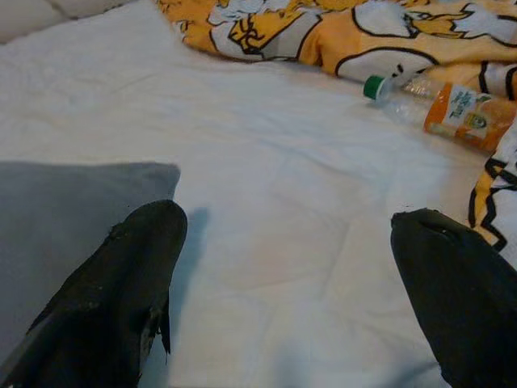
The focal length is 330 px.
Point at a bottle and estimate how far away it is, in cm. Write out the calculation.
Position in the image: (447, 109)
Endpoints: (430, 132), (445, 82)
Size in pixels = √((445 − 430)² + (132 − 82)²) = 52 px
True size ≈ 5.6 cm
Distance from the camera = focal length × true size / size in pixels = 330 × 5.6 / 52 = 35.5 cm
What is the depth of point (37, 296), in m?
0.183
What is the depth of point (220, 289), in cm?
29.5
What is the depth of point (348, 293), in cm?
27.6
